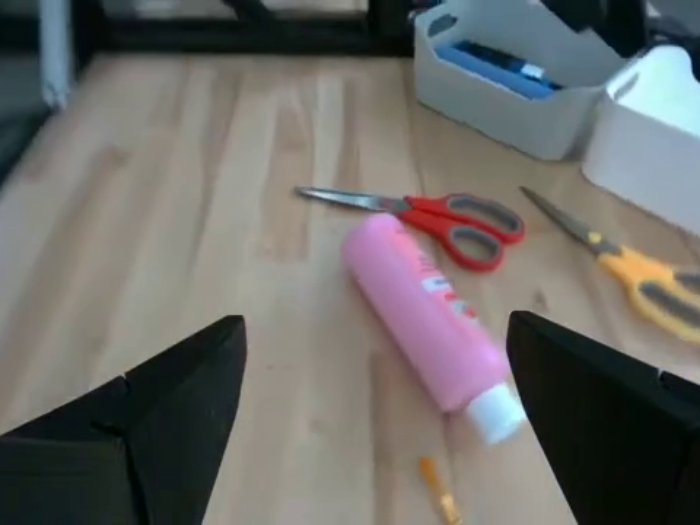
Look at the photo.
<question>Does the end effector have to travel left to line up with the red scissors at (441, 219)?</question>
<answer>no</answer>
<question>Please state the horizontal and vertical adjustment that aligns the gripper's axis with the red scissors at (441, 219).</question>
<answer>69 millimetres to the right, 49 millimetres down</answer>
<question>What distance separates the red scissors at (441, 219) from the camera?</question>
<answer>388 millimetres</answer>
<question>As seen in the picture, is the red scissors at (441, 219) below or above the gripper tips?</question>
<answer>above</answer>
